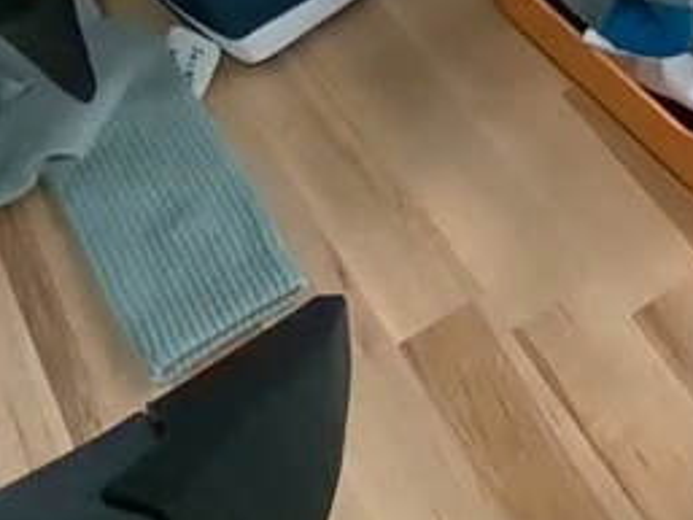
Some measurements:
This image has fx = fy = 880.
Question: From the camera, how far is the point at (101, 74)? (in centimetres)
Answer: 43.2 centimetres.

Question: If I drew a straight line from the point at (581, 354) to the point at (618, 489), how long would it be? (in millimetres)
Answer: 57 millimetres.

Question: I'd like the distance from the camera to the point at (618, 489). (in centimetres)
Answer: 33.8 centimetres.

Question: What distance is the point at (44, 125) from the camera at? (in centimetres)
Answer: 42.4 centimetres.

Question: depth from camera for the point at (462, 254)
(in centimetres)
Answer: 39.3 centimetres.

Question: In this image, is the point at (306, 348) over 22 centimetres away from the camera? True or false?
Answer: False.

